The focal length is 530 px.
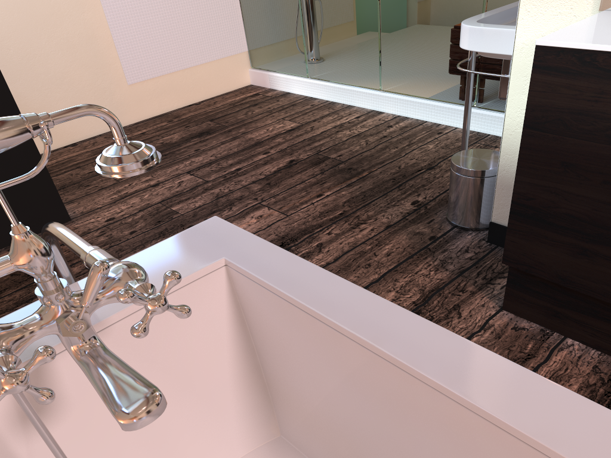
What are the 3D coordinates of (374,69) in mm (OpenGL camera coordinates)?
(446, 1169, -3419)

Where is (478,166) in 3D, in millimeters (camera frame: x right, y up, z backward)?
(659, 318, -2016)

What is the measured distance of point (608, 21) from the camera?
1294 mm

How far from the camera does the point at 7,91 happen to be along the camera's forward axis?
7.19ft

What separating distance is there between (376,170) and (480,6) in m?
1.00

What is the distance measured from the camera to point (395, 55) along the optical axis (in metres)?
3.25

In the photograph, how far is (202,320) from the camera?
934 mm

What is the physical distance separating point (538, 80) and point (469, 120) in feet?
3.18

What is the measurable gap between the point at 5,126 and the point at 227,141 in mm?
2903

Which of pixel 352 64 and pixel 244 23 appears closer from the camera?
pixel 352 64

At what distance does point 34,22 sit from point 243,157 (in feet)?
4.94

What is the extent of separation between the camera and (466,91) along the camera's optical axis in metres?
2.14

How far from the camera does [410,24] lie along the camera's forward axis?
308cm

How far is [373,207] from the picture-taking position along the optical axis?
2.41 meters

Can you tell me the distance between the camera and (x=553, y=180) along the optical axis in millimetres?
1351

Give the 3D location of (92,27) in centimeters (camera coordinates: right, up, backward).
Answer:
(-137, 143, -339)

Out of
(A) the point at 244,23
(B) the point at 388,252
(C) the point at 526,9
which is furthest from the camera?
(A) the point at 244,23

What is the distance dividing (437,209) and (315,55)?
75.4 inches

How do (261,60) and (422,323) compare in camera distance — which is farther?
(261,60)

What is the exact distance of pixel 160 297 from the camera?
0.59m

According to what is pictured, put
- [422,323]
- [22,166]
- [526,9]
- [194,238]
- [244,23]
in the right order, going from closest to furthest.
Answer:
[422,323], [194,238], [526,9], [22,166], [244,23]

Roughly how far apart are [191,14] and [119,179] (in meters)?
1.58
